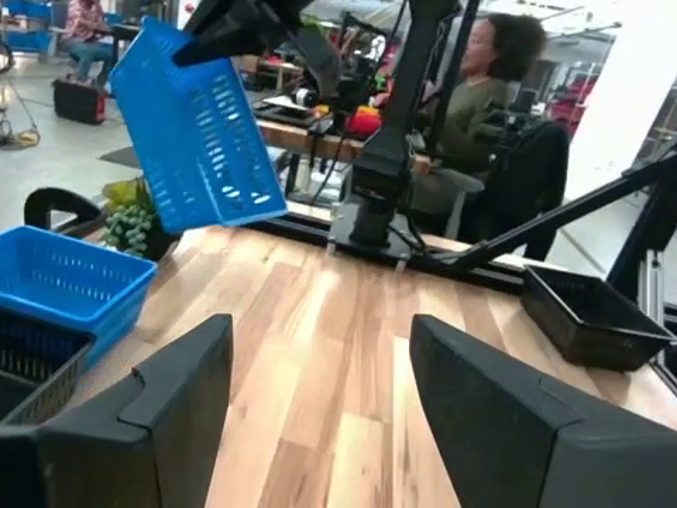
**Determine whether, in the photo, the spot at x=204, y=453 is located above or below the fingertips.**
below

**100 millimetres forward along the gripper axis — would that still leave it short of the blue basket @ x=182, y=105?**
yes

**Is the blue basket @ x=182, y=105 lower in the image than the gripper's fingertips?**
no

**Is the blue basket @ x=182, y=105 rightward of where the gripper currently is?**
no

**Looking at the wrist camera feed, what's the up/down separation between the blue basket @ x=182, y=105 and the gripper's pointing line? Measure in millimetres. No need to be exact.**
46 millimetres up

